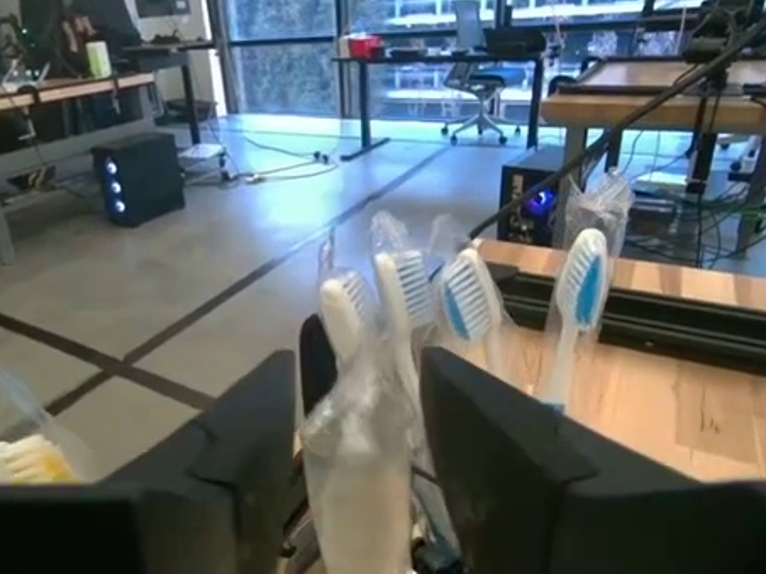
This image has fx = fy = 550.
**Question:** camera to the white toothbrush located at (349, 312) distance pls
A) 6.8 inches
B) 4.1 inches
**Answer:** A) 6.8 inches

